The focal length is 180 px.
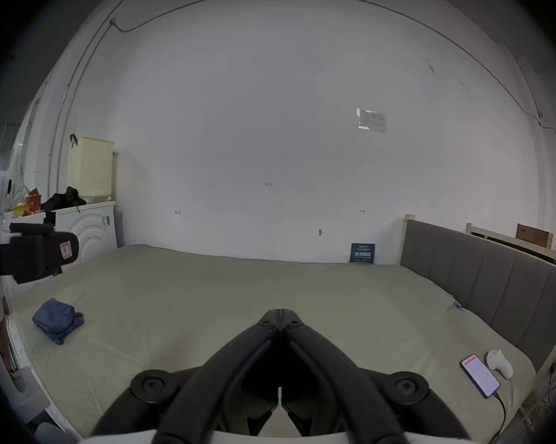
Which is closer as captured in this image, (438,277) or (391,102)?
(438,277)

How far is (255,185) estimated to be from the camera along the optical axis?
1127mm

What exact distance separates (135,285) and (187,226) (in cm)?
61.8

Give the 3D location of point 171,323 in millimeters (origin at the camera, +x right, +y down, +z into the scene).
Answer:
(-332, 309, 451)

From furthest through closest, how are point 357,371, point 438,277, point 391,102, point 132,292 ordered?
point 391,102 > point 438,277 > point 132,292 > point 357,371

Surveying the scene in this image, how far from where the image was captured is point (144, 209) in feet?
3.903

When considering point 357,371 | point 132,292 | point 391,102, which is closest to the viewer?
point 357,371

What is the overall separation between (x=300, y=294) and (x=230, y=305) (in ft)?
0.932

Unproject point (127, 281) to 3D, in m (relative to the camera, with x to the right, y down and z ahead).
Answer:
(-0.695, 0.263, 0.633)

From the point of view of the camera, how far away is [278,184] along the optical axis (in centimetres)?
112.0

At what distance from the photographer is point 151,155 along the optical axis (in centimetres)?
113.0

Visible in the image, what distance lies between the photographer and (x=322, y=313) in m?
0.572

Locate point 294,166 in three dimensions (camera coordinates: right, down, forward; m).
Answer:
(0.103, -0.342, 1.101)

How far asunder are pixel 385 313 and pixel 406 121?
4.238 ft

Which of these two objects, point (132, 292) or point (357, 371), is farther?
point (132, 292)

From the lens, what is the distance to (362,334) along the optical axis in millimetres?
446

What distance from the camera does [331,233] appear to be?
1144 millimetres

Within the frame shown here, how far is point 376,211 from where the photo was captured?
1107 millimetres

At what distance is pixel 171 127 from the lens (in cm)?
109.5

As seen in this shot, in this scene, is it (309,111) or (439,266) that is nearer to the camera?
(439,266)

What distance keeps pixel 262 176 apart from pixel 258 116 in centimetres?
40.9

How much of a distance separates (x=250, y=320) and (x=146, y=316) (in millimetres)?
351

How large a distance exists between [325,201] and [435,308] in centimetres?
84.4
